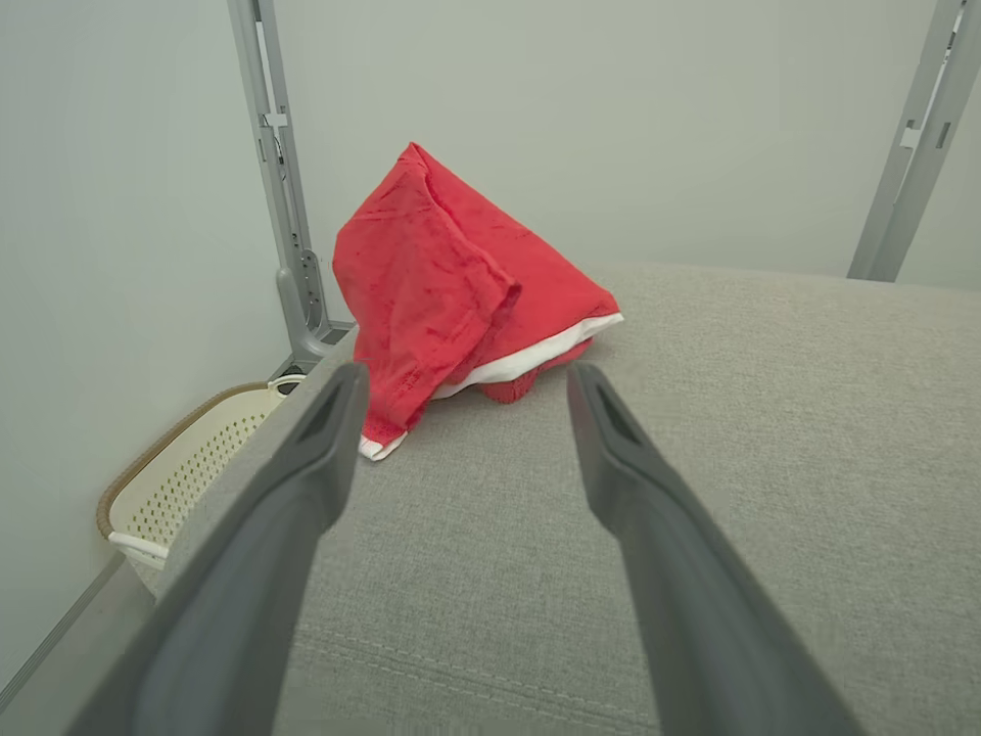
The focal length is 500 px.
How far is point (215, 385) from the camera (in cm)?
77.8
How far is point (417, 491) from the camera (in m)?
0.283
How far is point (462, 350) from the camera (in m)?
0.292
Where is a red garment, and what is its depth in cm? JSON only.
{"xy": [476, 308], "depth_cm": 29.6}
